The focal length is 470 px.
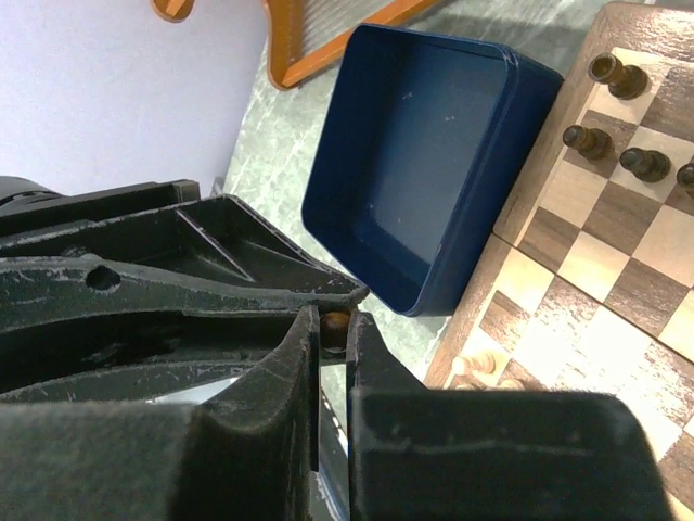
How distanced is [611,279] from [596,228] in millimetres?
29

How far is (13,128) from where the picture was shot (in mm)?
623

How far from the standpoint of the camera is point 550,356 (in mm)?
269

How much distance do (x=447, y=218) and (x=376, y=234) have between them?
9.0 centimetres

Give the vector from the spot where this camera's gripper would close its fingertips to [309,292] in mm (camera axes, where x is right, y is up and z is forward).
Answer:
(-11, 7, 8)

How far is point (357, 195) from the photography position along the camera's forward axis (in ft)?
1.543

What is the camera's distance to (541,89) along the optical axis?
273 millimetres

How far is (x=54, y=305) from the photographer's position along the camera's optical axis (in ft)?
0.465

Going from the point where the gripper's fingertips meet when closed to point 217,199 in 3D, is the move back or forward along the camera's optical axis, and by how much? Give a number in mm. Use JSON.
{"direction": "forward", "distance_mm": 42}

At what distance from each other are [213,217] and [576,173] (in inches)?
7.81

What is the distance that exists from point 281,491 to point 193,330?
105 mm

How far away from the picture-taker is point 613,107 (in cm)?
24.5

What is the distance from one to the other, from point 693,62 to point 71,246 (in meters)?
0.276

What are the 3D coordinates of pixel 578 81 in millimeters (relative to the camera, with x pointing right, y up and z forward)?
(131, 101, 261)

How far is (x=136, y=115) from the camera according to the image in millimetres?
678

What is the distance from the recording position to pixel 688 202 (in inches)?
8.45

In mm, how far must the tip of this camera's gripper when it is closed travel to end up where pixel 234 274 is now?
45

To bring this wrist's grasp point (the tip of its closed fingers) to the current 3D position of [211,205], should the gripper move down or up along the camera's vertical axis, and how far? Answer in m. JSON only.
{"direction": "up", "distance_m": 0.040}

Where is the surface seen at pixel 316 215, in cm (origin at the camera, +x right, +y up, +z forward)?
(-2.9, 4.3, 45.3)

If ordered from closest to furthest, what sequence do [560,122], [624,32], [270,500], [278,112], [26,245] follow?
[270,500], [26,245], [624,32], [560,122], [278,112]

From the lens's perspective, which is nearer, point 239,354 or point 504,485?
point 504,485

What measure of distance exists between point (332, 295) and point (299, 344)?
4.5cm

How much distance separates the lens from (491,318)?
0.304 meters

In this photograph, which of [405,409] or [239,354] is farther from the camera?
[239,354]

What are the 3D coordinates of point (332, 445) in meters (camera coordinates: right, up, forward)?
(-0.014, -0.183, 0.466)

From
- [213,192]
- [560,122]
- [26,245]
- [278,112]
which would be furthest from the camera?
[213,192]

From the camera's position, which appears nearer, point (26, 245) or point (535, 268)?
point (26, 245)
